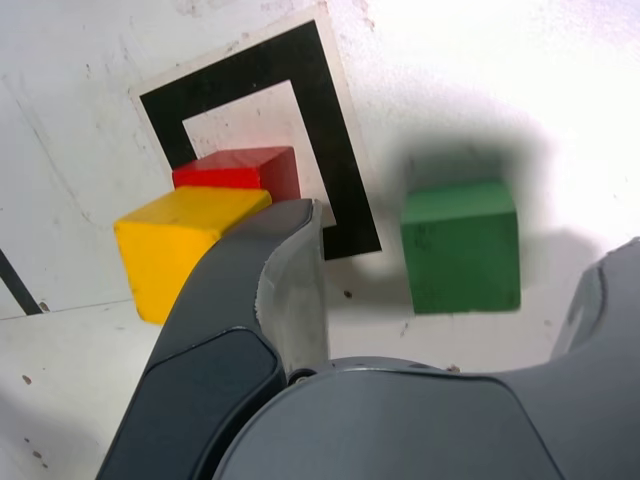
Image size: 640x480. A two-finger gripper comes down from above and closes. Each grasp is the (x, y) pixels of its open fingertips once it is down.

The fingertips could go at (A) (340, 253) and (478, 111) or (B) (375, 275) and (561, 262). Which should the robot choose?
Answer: B

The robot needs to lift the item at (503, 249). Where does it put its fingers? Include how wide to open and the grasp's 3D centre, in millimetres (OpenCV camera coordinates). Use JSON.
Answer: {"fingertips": [[387, 242], [539, 227]], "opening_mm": 62, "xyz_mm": [60, -2, 166]}

